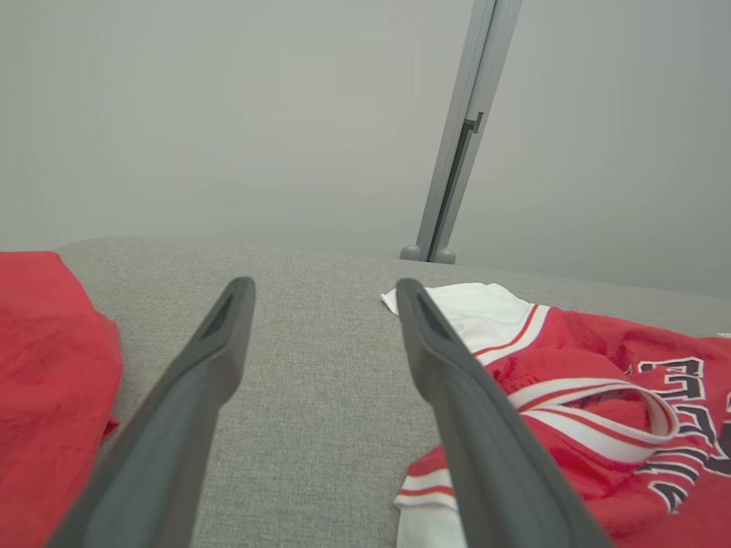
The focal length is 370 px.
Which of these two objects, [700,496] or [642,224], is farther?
[642,224]

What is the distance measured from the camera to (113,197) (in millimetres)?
707

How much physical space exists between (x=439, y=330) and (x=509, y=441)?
0.094 feet

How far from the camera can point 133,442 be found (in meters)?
0.059

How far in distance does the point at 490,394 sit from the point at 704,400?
0.254 meters

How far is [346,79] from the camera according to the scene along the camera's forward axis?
60.7cm

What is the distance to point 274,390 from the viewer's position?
0.254m

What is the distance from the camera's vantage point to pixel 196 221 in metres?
0.736

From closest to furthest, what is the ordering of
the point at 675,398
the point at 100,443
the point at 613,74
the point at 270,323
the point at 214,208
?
the point at 100,443
the point at 675,398
the point at 270,323
the point at 613,74
the point at 214,208

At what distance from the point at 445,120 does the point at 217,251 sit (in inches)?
17.77

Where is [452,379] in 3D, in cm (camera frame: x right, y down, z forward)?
(1.7, 2.1, 7.7)

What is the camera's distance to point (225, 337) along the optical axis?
0.081m

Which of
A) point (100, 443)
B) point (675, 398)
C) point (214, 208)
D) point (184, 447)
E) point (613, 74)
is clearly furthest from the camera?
point (214, 208)

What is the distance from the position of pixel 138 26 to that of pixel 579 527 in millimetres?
773

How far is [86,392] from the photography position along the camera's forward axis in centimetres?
18.0

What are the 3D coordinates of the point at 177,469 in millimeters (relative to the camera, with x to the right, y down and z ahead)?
(-31, 33, 60)

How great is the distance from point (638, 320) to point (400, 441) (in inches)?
12.31

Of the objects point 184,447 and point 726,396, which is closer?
point 184,447

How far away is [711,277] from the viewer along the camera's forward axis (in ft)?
2.653

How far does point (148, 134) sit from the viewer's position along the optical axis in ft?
2.113

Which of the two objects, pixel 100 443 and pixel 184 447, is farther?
pixel 100 443

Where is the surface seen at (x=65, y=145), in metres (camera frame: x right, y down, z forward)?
(-0.571, -0.244, 0.649)

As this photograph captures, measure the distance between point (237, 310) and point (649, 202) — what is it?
0.857 metres
